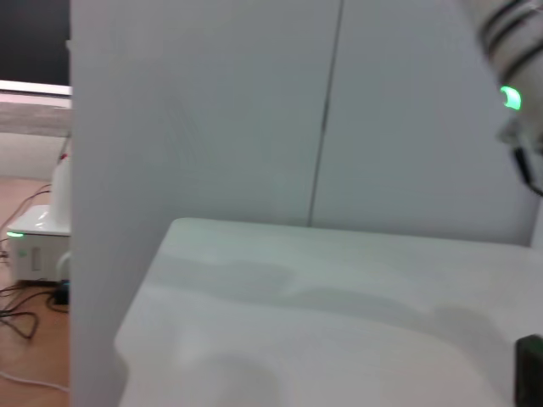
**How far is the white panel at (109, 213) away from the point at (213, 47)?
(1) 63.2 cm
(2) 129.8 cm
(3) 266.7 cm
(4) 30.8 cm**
4

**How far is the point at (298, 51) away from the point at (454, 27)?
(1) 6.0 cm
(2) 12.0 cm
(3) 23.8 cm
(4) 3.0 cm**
3

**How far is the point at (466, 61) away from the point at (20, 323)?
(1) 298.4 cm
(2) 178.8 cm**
2

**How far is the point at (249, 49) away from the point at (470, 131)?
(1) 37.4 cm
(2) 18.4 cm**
1

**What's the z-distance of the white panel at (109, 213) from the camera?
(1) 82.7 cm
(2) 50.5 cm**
1

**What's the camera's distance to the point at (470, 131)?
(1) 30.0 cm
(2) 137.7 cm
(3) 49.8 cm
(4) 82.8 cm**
4

